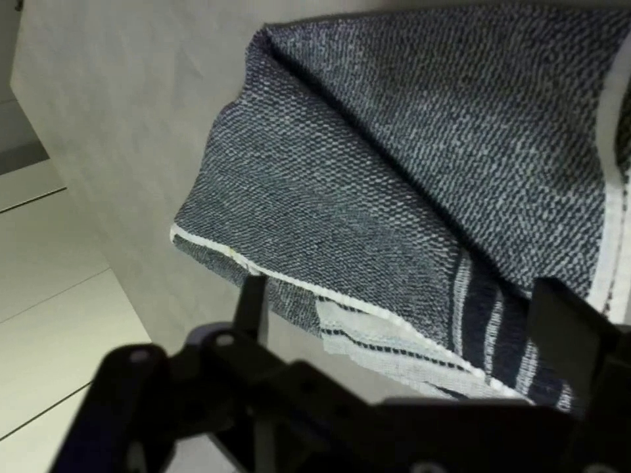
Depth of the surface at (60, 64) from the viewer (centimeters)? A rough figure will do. 58 centimeters
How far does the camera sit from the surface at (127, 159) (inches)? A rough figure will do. 22 inches
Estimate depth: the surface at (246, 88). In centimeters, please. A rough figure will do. 30 centimeters
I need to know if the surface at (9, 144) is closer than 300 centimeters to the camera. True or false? true
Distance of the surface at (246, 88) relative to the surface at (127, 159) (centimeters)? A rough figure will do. 32 centimeters
